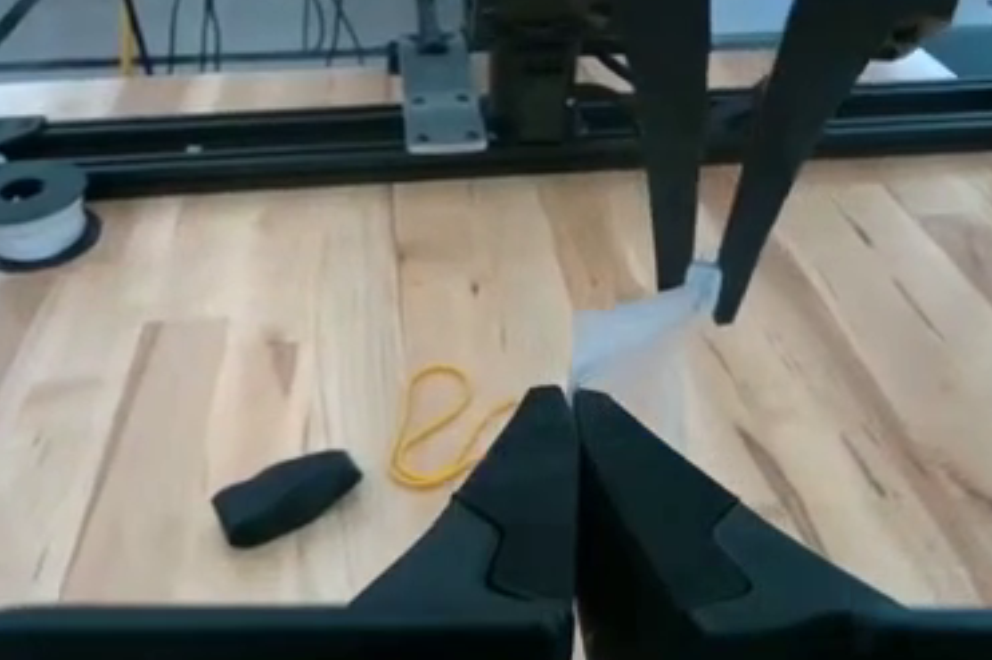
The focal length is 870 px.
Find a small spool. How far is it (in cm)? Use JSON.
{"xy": [33, 215], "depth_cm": 47.4}
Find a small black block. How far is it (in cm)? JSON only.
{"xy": [282, 501], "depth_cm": 33.5}
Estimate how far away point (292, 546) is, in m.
0.336
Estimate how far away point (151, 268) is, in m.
0.480
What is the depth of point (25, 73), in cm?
251.0
